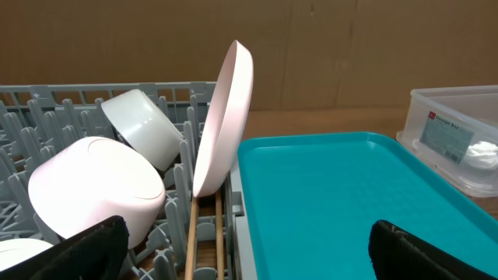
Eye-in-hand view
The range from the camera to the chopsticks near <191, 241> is 25.1 cm.
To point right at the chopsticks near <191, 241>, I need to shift 5.8 cm to the left and 12.9 cm down.
